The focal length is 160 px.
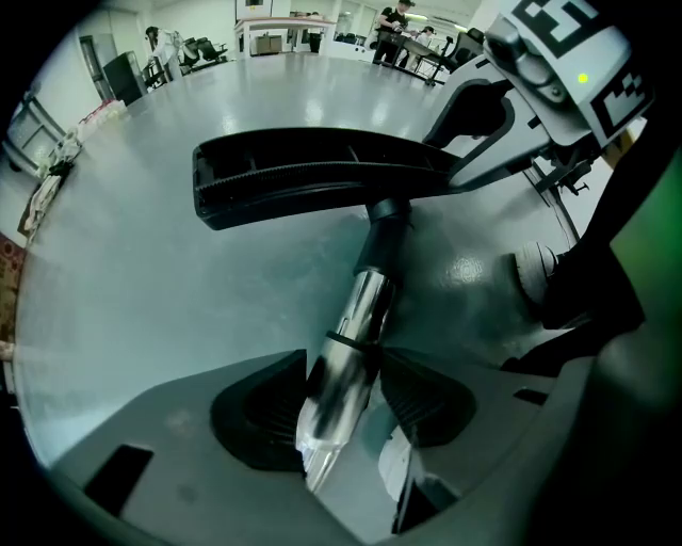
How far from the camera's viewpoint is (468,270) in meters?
0.18

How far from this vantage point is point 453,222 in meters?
0.20

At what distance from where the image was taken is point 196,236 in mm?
140

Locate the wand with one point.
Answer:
[362, 308]

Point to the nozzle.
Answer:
(309, 177)

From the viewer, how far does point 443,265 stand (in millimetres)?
179
